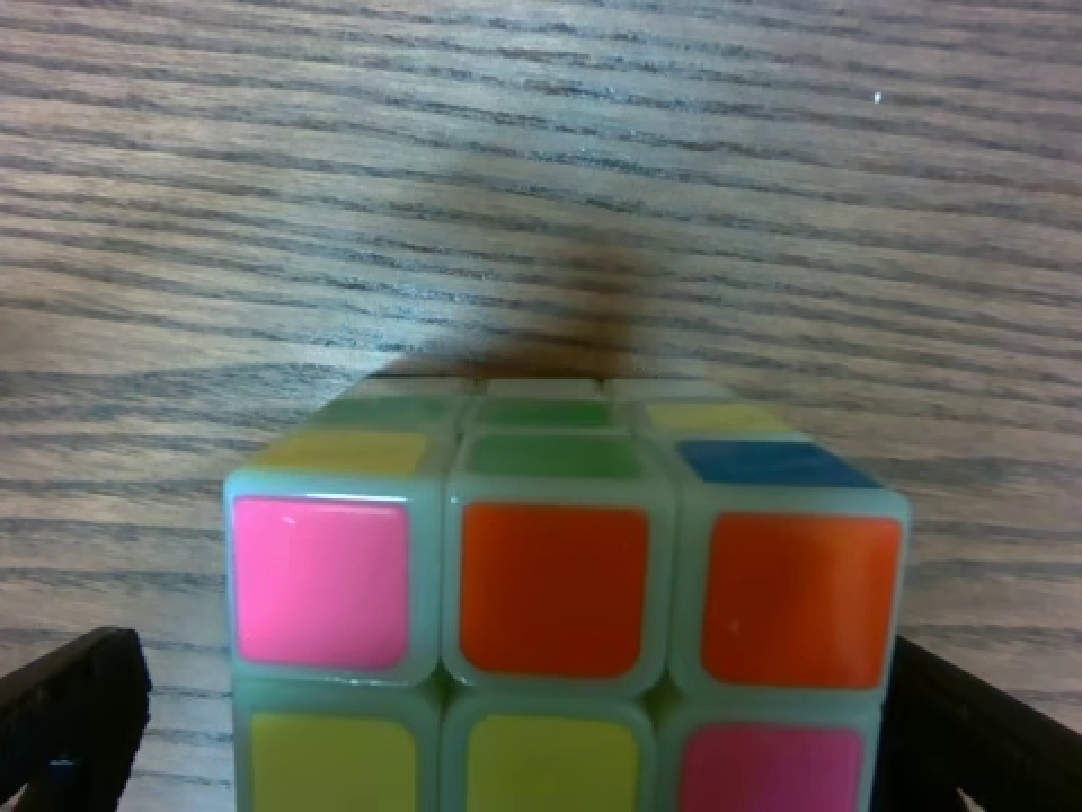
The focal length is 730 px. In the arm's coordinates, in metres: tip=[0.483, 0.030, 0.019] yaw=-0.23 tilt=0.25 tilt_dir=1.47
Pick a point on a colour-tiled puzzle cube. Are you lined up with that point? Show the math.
Colour-tiled puzzle cube: pixel (564, 571)
Going straight down, the gripper lands at: (485, 589)
Gap right in the image ≈ 0.008 m
Gap up in the image ≈ 0.028 m
Image right, in the arm's axes = (cos(yaw), sin(yaw)) = (cos(-0.23), sin(-0.23)) = (0.974, -0.228)
Image up, in the arm's axes = (-sin(yaw), cos(yaw)) = (0.228, 0.974)
Move = gap right × image right + gap up × image up = 0.008 × (0.974, -0.228) + 0.028 × (0.228, 0.974) = (0.014, 0.025) m
Goal = tip + move = (0.483, 0.030) + (0.014, 0.025) = (0.497, 0.055) m
Length of the move = √(0.014² + 0.025²) = 0.029 m
Lined up (within 0.02 m)? 0.029 ≥ 0.02, so no
